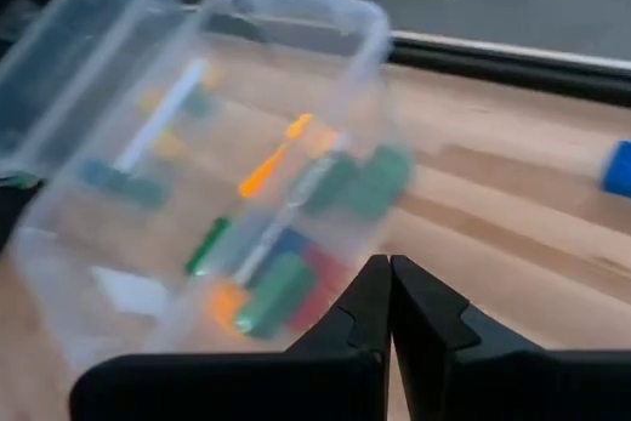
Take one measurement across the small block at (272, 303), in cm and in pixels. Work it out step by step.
Real size ≈ 6.4 cm
Opposite edges: (251, 334), (303, 260)
Size in pixels = √((303 - 251)² + (334 - 260)²) = 90 px
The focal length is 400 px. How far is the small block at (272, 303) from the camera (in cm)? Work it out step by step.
Distance from the camera = focal length × real size / size in pixels = 400 × 6.4 / 90 = 28.4 cm
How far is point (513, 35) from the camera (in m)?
1.439
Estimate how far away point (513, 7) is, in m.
1.494
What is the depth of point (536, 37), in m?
1.400
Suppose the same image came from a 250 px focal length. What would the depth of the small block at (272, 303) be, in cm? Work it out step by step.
Distance from the camera = focal length × real size / size in pixels = 250 × 6.4 / 90 = 17.8 cm
